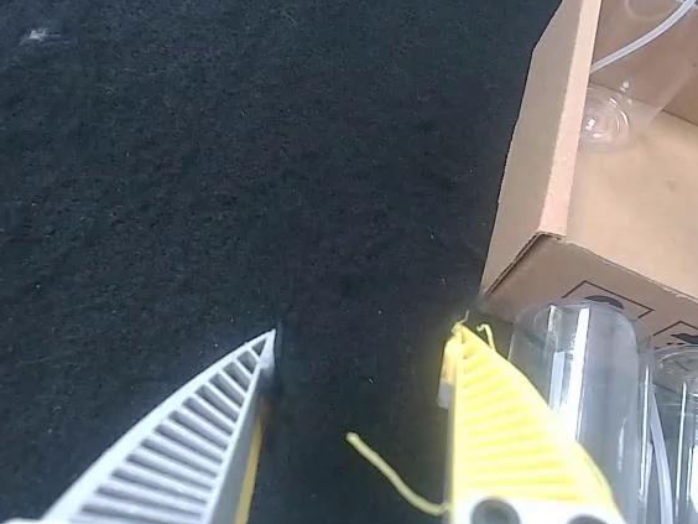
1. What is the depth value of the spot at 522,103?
Approximately 26.6 cm
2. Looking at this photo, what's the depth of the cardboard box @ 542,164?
Approximately 18.8 cm
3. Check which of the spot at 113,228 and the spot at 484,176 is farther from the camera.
The spot at 484,176
